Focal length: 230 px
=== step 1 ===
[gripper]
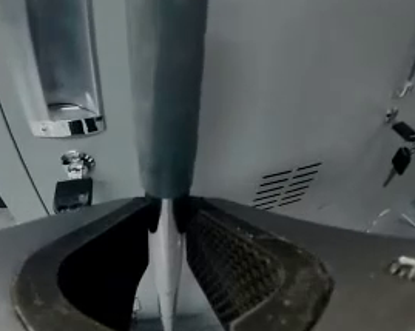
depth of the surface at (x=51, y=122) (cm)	11
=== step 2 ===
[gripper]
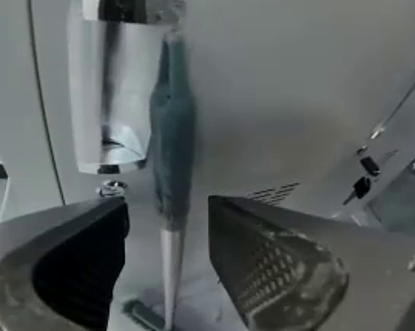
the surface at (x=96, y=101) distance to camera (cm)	9
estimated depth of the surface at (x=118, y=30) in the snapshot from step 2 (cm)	7
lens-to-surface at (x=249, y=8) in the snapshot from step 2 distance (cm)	9
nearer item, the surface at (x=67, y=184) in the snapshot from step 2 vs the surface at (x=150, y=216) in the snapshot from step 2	surface at (x=67, y=184) in the snapshot from step 2
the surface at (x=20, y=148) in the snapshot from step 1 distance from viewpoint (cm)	11
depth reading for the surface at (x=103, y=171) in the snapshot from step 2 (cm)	13
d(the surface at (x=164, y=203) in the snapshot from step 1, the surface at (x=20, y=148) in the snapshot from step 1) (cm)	9
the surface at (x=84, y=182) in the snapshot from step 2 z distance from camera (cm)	14
